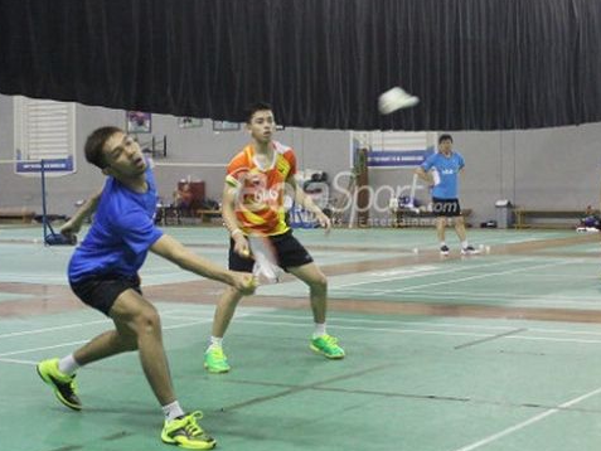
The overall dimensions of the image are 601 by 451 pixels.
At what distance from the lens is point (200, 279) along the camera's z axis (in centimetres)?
1525

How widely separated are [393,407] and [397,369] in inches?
54.0

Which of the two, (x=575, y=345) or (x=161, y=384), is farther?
(x=575, y=345)

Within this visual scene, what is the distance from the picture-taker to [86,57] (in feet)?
31.5

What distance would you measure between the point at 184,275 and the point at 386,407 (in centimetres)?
1010

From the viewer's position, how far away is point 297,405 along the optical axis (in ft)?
21.4

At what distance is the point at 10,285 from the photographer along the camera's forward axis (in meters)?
14.8

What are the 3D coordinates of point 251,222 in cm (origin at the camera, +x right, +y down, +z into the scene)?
(-40, -3, 816)

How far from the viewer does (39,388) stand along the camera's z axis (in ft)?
23.9

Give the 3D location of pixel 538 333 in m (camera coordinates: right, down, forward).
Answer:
(2.25, 1.02, 9.42)

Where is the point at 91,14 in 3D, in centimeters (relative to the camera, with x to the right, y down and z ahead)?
(-198, -200, 963)

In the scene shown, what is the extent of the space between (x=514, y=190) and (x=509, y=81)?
13.0m

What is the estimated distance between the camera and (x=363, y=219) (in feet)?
107

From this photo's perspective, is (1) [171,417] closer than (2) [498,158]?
Yes

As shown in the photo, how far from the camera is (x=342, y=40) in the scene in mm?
12855

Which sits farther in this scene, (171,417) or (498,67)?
(498,67)

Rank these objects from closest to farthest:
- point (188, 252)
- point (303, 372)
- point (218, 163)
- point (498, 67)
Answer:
point (188, 252) → point (303, 372) → point (498, 67) → point (218, 163)

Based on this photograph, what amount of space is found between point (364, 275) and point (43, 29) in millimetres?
7724

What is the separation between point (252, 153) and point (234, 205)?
45cm

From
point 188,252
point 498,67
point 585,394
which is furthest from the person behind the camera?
point 498,67

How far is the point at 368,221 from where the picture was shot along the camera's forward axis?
32.6 meters

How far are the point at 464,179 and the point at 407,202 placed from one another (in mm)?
1919

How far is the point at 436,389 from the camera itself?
691cm
